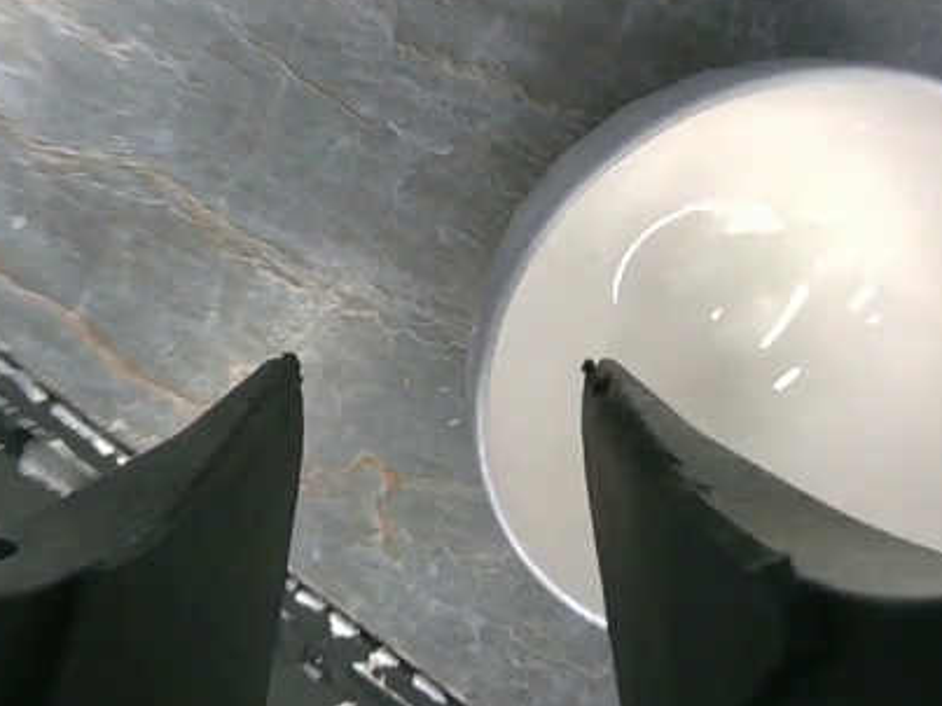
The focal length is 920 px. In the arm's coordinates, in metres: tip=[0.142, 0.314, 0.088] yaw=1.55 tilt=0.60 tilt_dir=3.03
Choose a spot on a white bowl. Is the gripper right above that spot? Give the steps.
White bowl: at (844, 262)
Where the gripper would land: (424, 270)
Error right in the picture ≈ 0.090 m
Error up in the picture ≈ 0.009 m
Picture right, in the arm's axes = (cos(yaw), sin(yaw)) = (cos(1.55), sin(1.55)) = (0.021, 1.000)
Picture up, in the arm's axes = (-sin(yaw), cos(yaw)) = (-1.000, 0.021)
Move = error right × picture right + error up × picture up = 0.090 × (0.021, 1.000) + 0.009 × (-1.000, 0.021) = (-0.007, 0.090) m
Target = tip + move = (0.142, 0.314) + (-0.007, 0.090) = (0.135, 0.404) m
Length of the move = √((-0.007)² + 0.090²) = 0.090 m
Lined up (within 0.02 m)? 0.090 ≥ 0.02, so no
